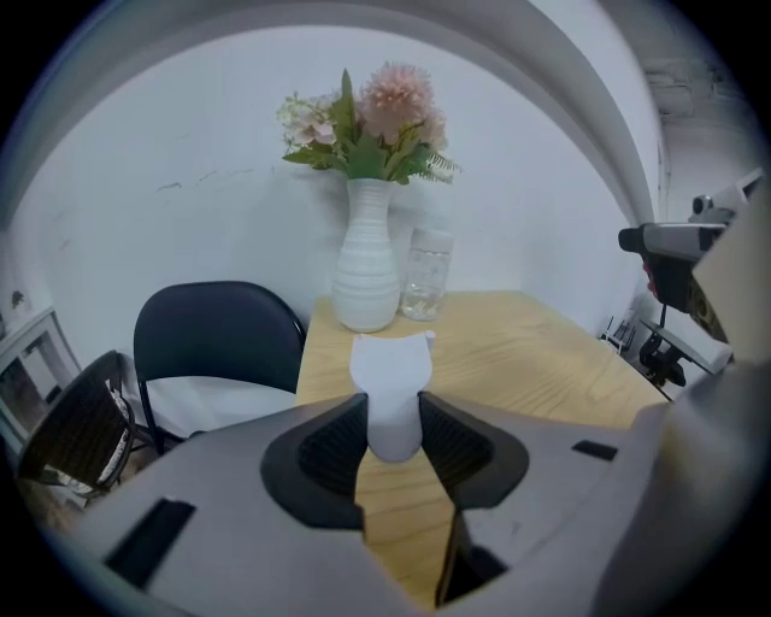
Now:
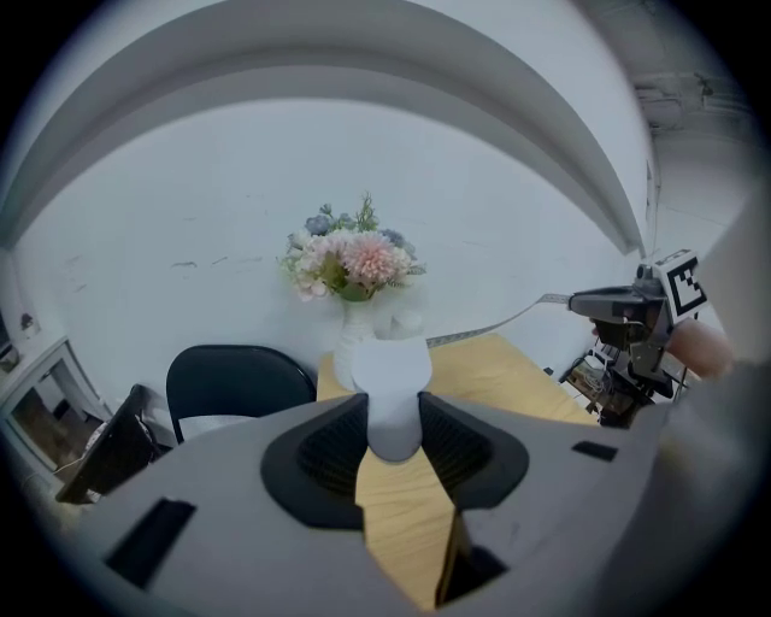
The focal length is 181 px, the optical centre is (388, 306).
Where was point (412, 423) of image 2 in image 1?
on the gripper
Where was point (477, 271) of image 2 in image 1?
[503, 210]
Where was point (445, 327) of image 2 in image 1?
[468, 274]
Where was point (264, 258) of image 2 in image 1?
[257, 169]
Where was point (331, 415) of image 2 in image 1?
on the gripper
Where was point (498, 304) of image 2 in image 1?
[524, 255]
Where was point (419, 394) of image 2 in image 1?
on the gripper
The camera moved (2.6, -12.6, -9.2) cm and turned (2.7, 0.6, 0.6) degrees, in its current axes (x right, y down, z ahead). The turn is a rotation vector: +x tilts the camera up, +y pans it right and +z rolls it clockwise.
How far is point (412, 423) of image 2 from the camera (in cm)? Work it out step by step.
In image 1: it moves with the camera, so can't triangulate
Depth ≈ 10.5 cm
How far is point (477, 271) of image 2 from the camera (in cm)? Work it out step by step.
In image 1: (503, 210)
Lens distortion: too large to triangulate
Depth ≈ 48.8 cm
